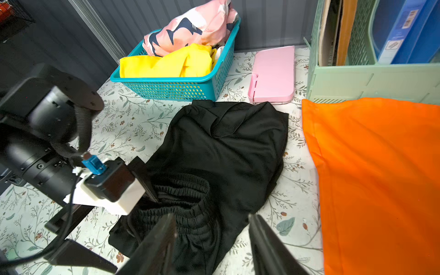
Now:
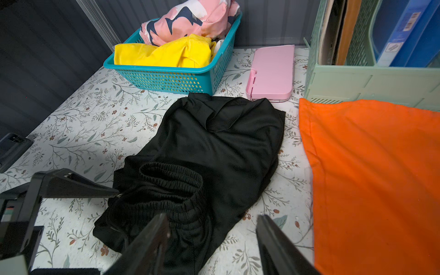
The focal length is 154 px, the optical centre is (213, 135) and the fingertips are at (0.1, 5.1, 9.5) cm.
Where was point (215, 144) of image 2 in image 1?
[220, 150]
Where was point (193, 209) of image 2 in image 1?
[201, 214]
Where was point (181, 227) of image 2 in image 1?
[191, 232]
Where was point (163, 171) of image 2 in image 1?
[171, 180]
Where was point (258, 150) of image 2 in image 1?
[263, 154]
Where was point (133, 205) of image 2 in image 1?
[145, 211]
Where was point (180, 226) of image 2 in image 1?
[189, 231]
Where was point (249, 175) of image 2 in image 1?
[255, 179]
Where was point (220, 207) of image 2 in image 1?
[228, 212]
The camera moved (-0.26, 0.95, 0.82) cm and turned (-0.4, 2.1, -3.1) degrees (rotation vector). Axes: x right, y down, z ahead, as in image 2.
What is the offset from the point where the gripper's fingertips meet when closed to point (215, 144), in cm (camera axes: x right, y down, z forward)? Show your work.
Same point in image 1: (220, 150)
Lens distortion: small
Corrected for the turn = (220, 150) rotated by (0.4, -2.1, 3.1) degrees = (214, 149)
Parallax in y = 149 - 144 = 5 px, too small to triangulate
Estimated depth ≈ 32.4 cm
Right of the camera = (x - centre x) · depth / focal length = (215 - 213) · 32.4 / 154 = 0.4 cm
Down from the camera = (y - centre y) · depth / focal length = (144 - 135) · 32.4 / 154 = 1.9 cm
From the fingertips = (right, down, depth) - fingertips = (0.4, 1.9, 32.4) - (0.1, 5.1, 9.5) = (0.3, -3.2, 22.9) cm
Between the fingers? no
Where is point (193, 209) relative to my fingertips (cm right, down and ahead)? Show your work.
Same point in image 1: (201, 214)
Lens distortion: small
Corrected for the turn = (201, 214) rotated by (0.4, -2.1, 3.1) degrees = (191, 212)
Parallax in y = 212 - 209 = 3 px, too small to triangulate
Estimated depth ≈ 22.5 cm
Right of the camera ≈ -3.0 cm
Down from the camera ≈ 10.2 cm
From the fingertips = (right, down, depth) - fingertips = (-3.0, 10.2, 22.5) - (0.1, 5.1, 9.5) = (-3.1, 5.1, 13.0) cm
Between the fingers? no
